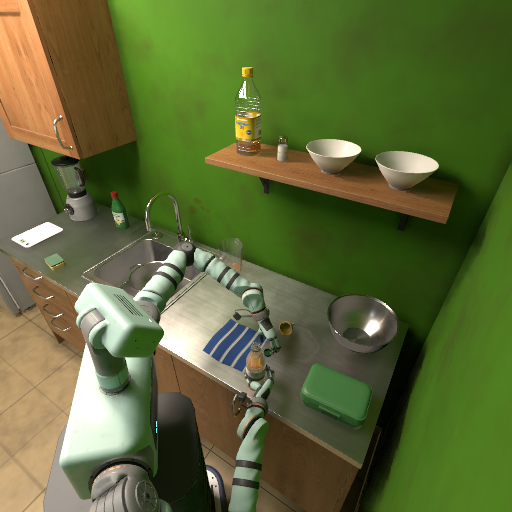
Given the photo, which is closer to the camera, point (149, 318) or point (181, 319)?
point (149, 318)

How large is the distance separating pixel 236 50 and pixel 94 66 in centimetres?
65.5

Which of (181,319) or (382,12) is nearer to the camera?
(382,12)

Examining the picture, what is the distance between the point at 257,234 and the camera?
5.177ft

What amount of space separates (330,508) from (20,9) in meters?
2.21

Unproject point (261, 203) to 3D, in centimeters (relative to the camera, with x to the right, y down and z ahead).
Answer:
(2.5, -23.4, 146.6)

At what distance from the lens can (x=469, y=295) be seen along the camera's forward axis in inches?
31.00

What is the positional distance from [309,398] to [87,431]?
63.9 centimetres

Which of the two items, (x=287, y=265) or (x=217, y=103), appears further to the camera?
(x=287, y=265)

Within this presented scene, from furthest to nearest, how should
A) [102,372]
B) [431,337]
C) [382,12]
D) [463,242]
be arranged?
[431,337] > [463,242] > [382,12] > [102,372]

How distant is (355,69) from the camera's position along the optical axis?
997mm

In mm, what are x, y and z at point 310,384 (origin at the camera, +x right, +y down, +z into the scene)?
(176, 416, 1064)

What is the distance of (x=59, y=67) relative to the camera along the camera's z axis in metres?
1.28

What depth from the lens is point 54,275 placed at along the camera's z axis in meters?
1.62

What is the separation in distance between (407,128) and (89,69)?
1277 mm

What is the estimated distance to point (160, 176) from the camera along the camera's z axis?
1742mm

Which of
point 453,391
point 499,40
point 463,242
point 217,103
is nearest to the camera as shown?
point 453,391

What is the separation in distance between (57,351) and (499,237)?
264.8 centimetres

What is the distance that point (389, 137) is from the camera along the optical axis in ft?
3.42

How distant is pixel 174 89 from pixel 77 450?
1327 millimetres

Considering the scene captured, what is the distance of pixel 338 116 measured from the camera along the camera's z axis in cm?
109.5

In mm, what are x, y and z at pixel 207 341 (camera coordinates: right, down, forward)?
(-191, 337, 1295)

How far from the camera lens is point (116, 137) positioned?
5.184ft
